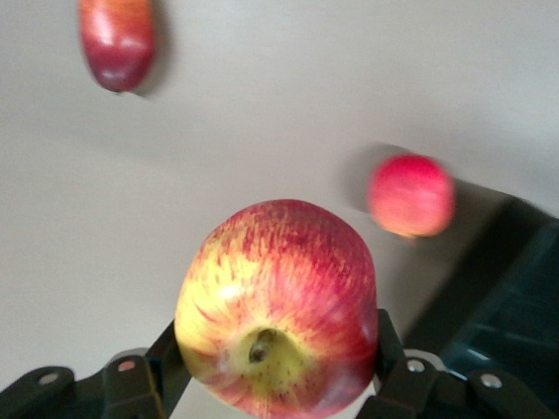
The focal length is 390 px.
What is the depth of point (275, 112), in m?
0.396
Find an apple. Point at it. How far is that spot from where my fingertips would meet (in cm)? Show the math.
Where the fingertips would meet: at (283, 336), depth ≈ 16.4 cm
Apple: at (280, 312), depth ≈ 11.0 cm
Forward = object depth - fingertip depth = 11.0 - 16.4 = -5.4 cm
Right of the fingertips ≈ 0.3 cm
Down from the fingertips ≈ -2.7 cm
Straight-line distance = √(forward² + right² + down²) = √((-5.4)² + 0.3² + (-2.7)²) = 6.0 cm
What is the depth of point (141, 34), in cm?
34.9
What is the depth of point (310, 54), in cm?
37.5
